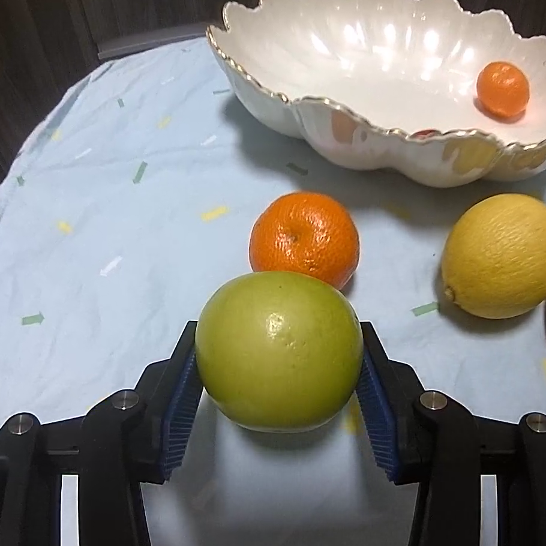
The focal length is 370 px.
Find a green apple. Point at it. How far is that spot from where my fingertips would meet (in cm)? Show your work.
Where the fingertips would meet: pixel (278, 334), depth ~ 13.1 cm
Green apple: pixel (277, 336), depth ~ 8.1 cm
Forward = object depth - fingertip depth = 8.1 - 13.1 = -5.0 cm
Right of the fingertips ~ 0.0 cm
Down from the fingertips ~ -1.2 cm
Distance = sqrt(forward**2 + right**2 + down**2) = sqrt((-5.0)**2 + 0.0**2 + (-1.2)**2) = 5.1 cm
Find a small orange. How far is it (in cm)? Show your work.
Position in the image: (307, 233)
Opposite edges: (254, 225), (359, 247)
Apparent size = sqrt((359 - 254)**2 + (247 - 225)**2) = 107 px
Actual size ~ 4.4 cm
Depth = focal length * actual size / apparent size = 370 * 4.4 / 107 = 15.2 cm
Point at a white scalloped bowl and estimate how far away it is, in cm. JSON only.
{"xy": [371, 74], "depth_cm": 29.2}
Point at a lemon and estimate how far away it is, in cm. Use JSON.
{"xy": [504, 255], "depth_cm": 12.1}
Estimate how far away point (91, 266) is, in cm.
17.4
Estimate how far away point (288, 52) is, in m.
0.286
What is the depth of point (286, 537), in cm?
9.6
